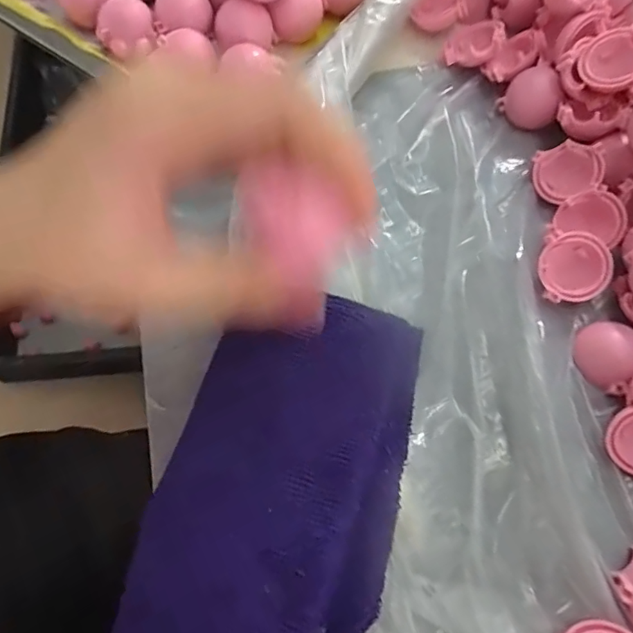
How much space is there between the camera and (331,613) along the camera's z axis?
6.82 inches

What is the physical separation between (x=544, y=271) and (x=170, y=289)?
0.538 feet

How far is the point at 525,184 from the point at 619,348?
88 millimetres

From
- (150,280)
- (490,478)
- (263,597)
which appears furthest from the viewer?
(490,478)

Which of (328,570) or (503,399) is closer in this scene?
(328,570)

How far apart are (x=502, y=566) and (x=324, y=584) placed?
0.067 m

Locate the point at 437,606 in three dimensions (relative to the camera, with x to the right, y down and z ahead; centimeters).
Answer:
(4.4, 10.4, 18.2)

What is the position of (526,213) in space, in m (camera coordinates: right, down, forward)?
(0.100, -0.049, 0.241)

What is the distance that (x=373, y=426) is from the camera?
19.2cm

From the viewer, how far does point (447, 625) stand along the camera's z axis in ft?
0.593

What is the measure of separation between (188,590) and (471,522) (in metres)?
0.108

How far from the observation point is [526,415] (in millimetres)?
203

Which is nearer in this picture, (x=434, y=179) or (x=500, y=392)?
(x=500, y=392)

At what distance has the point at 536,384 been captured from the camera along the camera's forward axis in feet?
0.671

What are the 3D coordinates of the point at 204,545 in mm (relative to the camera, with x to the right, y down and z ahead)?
(-40, 83, 183)

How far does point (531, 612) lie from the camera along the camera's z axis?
0.182 metres

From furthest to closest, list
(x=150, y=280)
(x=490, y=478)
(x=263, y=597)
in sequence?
(x=490, y=478), (x=263, y=597), (x=150, y=280)

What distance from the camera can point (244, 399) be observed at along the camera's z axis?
0.198 m

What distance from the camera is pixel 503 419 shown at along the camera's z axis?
210 millimetres

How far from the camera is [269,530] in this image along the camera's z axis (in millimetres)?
181

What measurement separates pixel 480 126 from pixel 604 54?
6.1 centimetres

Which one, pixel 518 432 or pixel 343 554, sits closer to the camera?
pixel 343 554

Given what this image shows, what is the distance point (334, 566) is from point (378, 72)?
0.803 ft
